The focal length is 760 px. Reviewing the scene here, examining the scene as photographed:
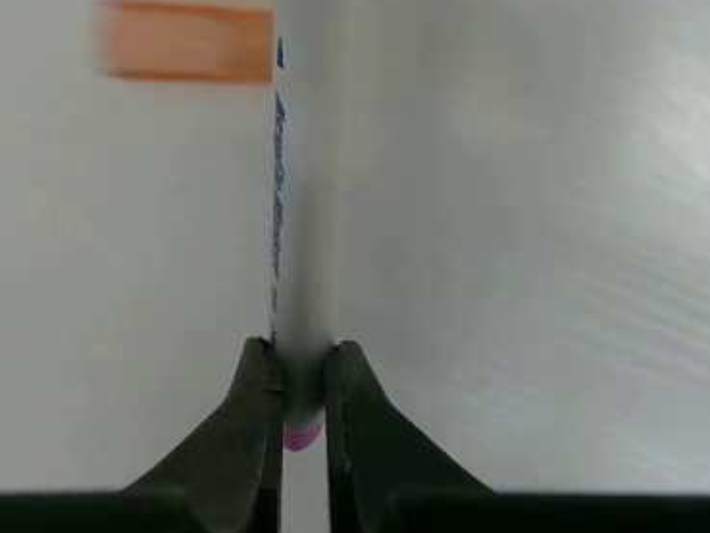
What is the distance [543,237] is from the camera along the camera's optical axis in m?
0.229

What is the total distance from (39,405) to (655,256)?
0.762 feet

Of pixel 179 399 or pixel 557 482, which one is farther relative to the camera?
pixel 179 399

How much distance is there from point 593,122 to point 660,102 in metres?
0.018

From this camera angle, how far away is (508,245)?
0.232m

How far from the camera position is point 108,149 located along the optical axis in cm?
25.9

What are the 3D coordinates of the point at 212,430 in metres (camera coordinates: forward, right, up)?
(0.098, -0.018, -0.021)

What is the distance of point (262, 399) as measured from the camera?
0.362 feet

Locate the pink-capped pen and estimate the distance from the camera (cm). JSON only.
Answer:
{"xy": [318, 160], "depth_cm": 12.6}

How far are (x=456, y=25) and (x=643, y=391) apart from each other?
0.404ft

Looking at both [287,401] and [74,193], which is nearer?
[287,401]

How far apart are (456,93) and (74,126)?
0.438ft

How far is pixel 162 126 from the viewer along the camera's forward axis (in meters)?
0.251

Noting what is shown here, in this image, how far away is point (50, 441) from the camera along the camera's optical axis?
0.985ft

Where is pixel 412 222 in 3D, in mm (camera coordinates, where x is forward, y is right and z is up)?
(238, 18, 14)

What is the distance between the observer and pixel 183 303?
267mm

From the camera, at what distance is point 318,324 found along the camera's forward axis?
142 mm

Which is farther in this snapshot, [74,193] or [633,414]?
[74,193]
